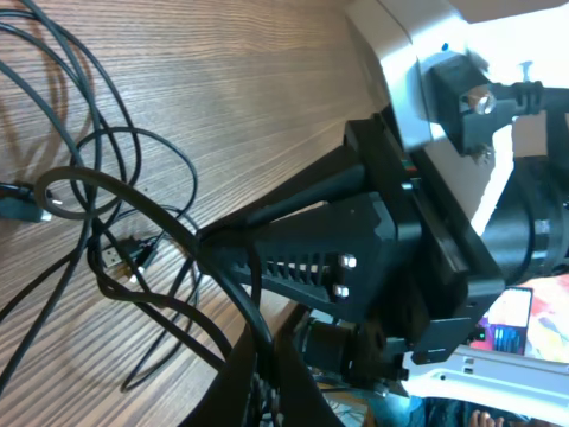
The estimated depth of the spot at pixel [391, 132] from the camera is 17.0 centimeters.
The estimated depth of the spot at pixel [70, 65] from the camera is 23.5 centimeters.
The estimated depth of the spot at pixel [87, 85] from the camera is 24.0 centimeters.
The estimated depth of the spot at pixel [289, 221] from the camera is 15.2 centimeters.
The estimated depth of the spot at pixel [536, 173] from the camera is 16.1 centimeters.
